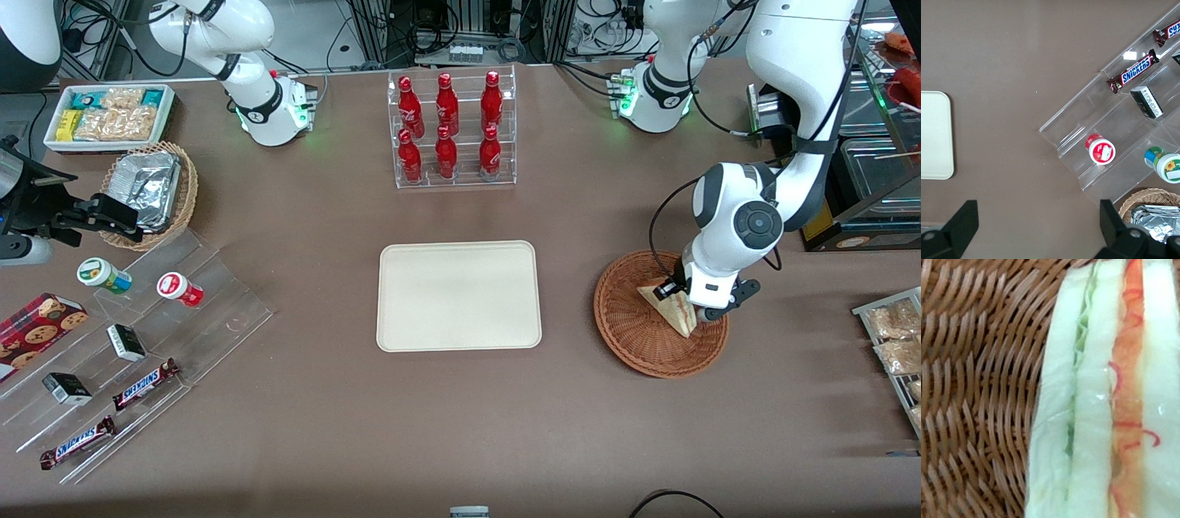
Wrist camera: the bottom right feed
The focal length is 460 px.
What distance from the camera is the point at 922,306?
8.09 inches

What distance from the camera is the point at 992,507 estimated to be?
24.1 centimetres

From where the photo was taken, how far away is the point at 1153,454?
13.6 centimetres

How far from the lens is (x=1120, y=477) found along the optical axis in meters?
0.134

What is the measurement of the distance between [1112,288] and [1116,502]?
85mm

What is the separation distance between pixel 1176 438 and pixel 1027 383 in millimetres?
105

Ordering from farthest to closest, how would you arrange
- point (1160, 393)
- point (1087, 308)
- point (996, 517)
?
point (996, 517) → point (1087, 308) → point (1160, 393)

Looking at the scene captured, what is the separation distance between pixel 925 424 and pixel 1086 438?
104 millimetres

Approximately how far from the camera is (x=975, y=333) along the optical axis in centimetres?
22.6

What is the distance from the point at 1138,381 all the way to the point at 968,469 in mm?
118

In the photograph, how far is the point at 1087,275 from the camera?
0.618 feet

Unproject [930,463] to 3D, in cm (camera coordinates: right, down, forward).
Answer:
(-5.4, 3.5, 22.7)

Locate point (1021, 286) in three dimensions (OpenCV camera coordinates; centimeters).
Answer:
(-1.2, -4.6, 22.0)

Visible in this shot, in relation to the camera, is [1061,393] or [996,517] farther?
[996,517]

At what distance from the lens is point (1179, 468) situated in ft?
0.441

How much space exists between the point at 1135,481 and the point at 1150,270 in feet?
0.277

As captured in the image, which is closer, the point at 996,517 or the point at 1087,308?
the point at 1087,308

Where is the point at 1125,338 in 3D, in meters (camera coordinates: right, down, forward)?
(0.026, -0.018, 0.160)

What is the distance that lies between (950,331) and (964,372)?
0.022 metres

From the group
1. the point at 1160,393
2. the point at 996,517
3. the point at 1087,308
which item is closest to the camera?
the point at 1160,393

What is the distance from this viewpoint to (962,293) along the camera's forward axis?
21.1cm

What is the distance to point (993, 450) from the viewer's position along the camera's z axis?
238mm
